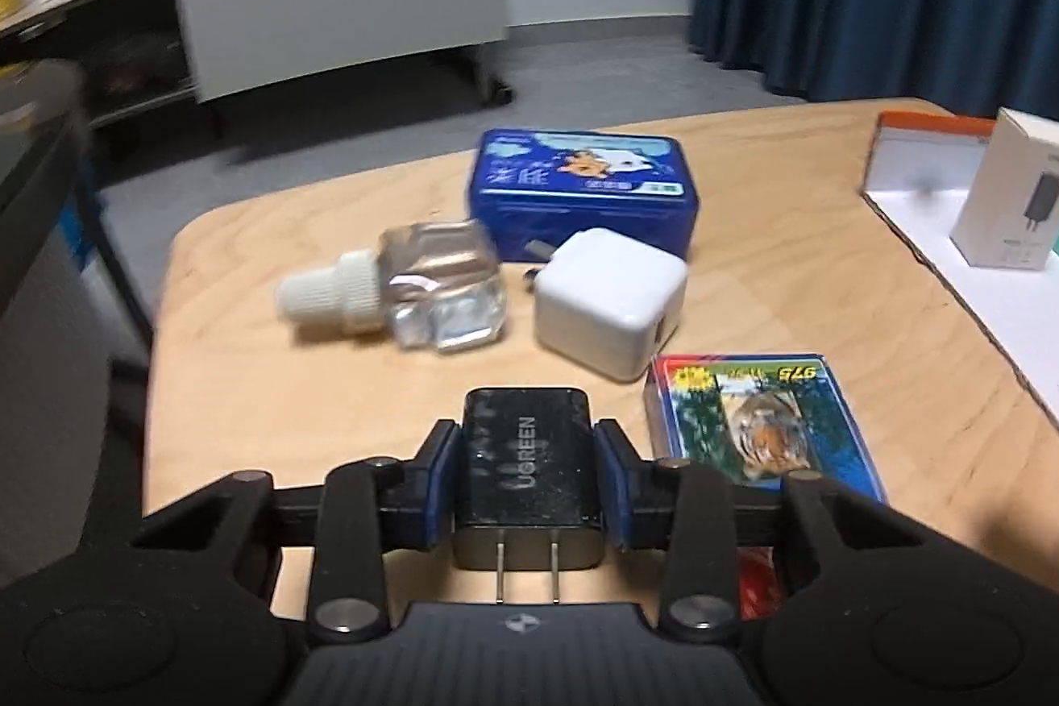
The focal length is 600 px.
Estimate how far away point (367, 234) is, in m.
0.26
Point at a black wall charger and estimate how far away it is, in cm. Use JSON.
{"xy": [527, 474], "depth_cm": 13.6}
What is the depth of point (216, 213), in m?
0.27
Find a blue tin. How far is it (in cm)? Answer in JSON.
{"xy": [586, 200], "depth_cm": 22.3}
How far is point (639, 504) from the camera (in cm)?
10.2
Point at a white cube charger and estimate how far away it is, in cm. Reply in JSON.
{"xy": [610, 305], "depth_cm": 17.9}
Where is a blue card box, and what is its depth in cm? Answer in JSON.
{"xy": [763, 425], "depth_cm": 15.4}
